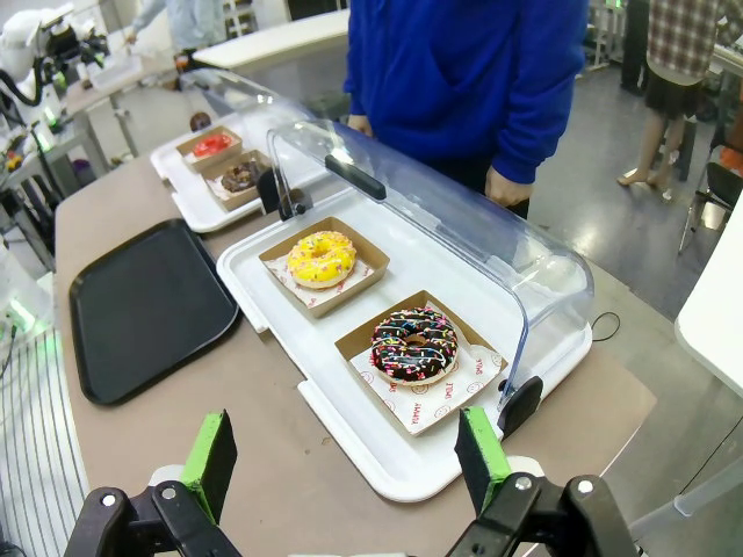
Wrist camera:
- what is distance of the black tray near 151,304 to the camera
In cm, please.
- 58.2 cm or so.
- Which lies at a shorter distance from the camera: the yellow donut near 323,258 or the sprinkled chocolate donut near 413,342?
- The sprinkled chocolate donut is in front.
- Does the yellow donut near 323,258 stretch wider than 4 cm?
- Yes.
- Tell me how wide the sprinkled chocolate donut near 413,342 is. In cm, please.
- 8.9 cm or so.
